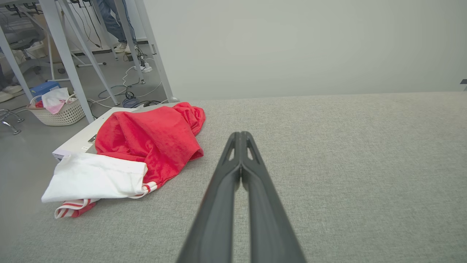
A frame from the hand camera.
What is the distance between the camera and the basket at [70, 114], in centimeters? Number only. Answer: 110
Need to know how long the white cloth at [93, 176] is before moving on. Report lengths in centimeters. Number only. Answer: 13
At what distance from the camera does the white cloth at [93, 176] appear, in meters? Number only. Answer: 0.24
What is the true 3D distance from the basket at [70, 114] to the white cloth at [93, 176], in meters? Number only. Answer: 1.20
